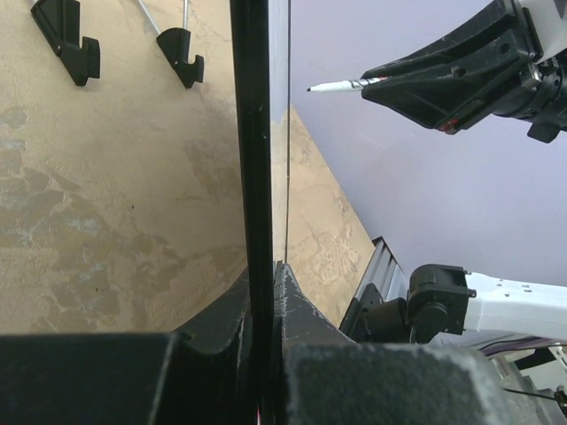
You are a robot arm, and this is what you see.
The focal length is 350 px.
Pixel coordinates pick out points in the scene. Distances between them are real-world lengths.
The direct distance between the spot at pixel 385,47 and the spot at pixel 49,287 works out to 26 in.
Of the pair the spot at pixel 49,287 and the spot at pixel 413,139, the one farther out is the spot at pixel 413,139.
Checking the spot at pixel 17,322 against the spot at pixel 136,60, the farther from the camera turns out to be the spot at pixel 136,60.
The z-distance from the camera to the spot at pixel 103,96 is 12 in.
The camera is separated from the spot at pixel 385,47 by 26 in.
